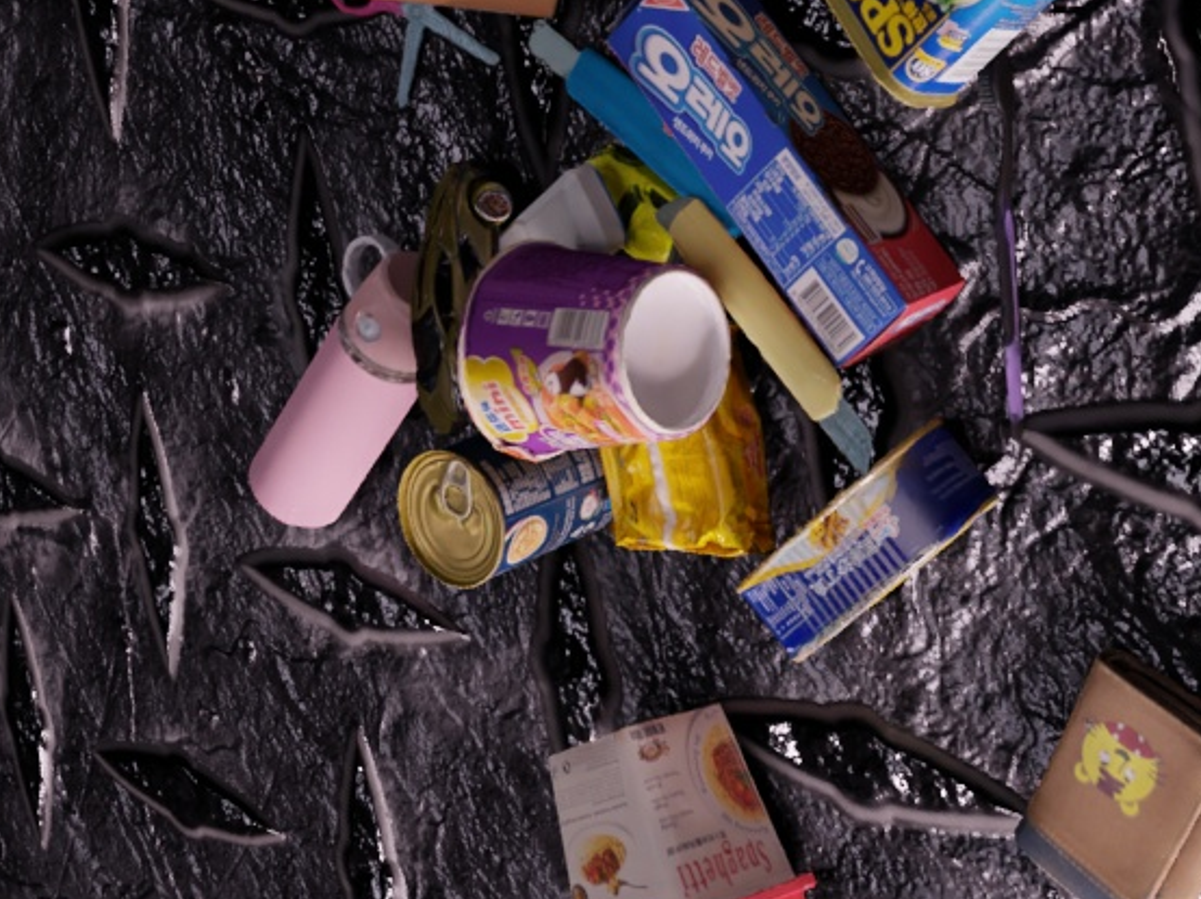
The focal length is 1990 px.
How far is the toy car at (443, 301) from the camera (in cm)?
109.2
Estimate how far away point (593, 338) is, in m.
0.926
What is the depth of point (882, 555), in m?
0.942
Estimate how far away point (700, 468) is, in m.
1.028
